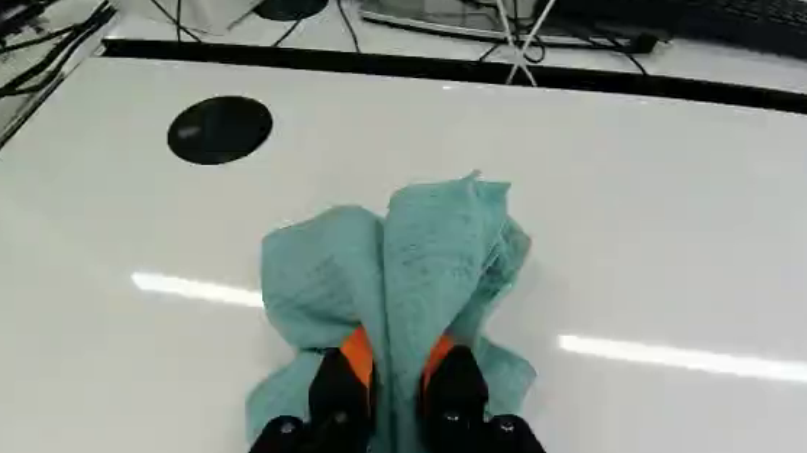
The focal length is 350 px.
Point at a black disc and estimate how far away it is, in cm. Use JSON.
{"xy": [220, 129], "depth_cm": 29.6}
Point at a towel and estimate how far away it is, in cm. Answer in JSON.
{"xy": [417, 274], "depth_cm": 16.5}
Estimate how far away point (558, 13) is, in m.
0.352
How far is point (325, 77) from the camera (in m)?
0.333
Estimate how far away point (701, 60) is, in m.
0.348
